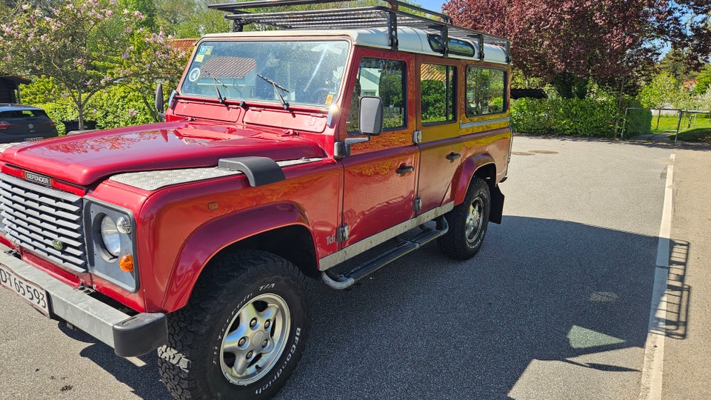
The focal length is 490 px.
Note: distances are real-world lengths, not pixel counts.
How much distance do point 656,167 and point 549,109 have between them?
8437 millimetres

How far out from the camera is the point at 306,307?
3.23m

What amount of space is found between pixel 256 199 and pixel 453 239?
121 inches

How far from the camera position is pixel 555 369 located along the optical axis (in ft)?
11.7

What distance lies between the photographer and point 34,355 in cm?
344

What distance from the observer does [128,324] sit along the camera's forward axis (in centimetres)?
231

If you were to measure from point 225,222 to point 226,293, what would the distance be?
380 millimetres

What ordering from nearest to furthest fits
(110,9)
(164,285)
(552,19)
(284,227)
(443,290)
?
(164,285) < (284,227) < (443,290) < (110,9) < (552,19)

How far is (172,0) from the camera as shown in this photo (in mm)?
57125

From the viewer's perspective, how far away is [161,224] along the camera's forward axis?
2322mm

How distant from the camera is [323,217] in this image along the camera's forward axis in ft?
10.9

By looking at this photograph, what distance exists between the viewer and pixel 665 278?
5.32m

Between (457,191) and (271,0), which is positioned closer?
(271,0)

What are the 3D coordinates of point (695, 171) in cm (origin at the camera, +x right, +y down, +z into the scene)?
(850, -71, 1226)

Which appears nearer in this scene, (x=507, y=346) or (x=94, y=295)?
(x=94, y=295)

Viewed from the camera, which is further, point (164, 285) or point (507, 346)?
point (507, 346)

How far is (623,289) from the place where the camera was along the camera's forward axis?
4996 millimetres

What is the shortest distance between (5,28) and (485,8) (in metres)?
17.1

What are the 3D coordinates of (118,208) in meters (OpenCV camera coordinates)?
(-1.13, 0.04, 2.33)

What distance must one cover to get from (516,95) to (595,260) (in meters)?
14.9

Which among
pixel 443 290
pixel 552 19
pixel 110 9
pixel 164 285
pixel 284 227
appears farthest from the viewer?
pixel 552 19

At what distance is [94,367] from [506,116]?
505cm

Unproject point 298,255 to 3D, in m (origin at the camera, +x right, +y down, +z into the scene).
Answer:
(-0.39, 0.38, 3.37)
